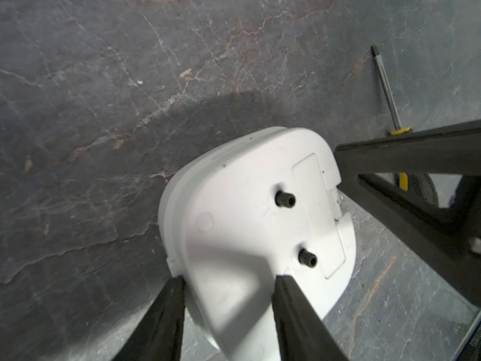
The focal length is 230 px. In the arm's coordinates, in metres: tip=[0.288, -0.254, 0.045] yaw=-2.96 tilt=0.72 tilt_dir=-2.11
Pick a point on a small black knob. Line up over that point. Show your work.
Small black knob: at (284, 199)
Spot straight below the gripper: (227, 291)
Gap right in the picture ~ 0.024 m
Gap up in the picture ~ 0.035 m
Picture right, in the arm's axes = (cos(yaw), sin(yaw)) = (cos(-2.96), sin(-2.96)) = (-0.984, -0.181)
Picture up, in the arm's axes = (-sin(yaw), cos(yaw)) = (0.181, -0.984)
Move = gap right * picture right + gap up * picture up = 0.024 * (-0.984, -0.181) + 0.035 * (0.181, -0.984) = (-0.017, -0.039) m
Target = tip + move = (0.288, -0.254) + (-0.017, -0.039) = (0.271, -0.293) m
Distance to move = sqrt((-0.017)**2 + (-0.039)**2) = 0.043 m
Lined up before the move (within 0.02 m)? 0.043 >= 0.02, so no
